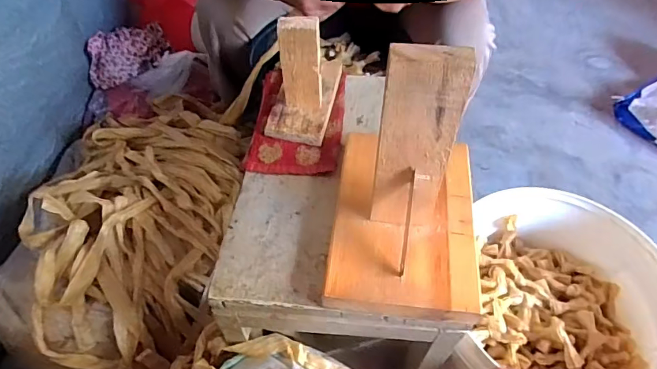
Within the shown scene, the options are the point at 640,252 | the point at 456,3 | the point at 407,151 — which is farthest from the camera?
the point at 456,3

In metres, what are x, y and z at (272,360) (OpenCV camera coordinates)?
(-0.061, 0.193, 0.479)

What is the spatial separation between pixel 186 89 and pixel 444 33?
60.2 centimetres

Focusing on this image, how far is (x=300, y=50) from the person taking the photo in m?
0.487

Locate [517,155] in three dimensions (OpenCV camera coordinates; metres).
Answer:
(0.490, -0.076, 1.138)

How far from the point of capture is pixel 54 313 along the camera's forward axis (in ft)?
2.022

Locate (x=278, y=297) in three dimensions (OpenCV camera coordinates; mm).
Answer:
(-48, 108, 417)

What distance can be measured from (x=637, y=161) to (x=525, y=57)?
0.486 m

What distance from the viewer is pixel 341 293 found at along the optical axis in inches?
15.42

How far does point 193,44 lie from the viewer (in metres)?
1.233

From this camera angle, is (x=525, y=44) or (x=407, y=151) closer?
(x=407, y=151)

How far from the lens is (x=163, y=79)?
39.39 inches

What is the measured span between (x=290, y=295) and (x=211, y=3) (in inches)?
23.06

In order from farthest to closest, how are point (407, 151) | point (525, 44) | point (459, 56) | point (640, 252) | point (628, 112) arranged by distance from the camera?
point (525, 44) > point (628, 112) > point (640, 252) > point (407, 151) > point (459, 56)

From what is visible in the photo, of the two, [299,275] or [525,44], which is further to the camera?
[525,44]

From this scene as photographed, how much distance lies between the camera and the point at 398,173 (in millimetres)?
376

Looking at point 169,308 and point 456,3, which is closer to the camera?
point 169,308

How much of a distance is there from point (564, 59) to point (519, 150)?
48.2 cm

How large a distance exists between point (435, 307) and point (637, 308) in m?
0.403

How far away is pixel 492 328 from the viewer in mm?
572

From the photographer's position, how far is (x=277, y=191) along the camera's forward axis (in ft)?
1.631

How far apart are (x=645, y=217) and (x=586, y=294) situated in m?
0.544

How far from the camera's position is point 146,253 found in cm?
60.3
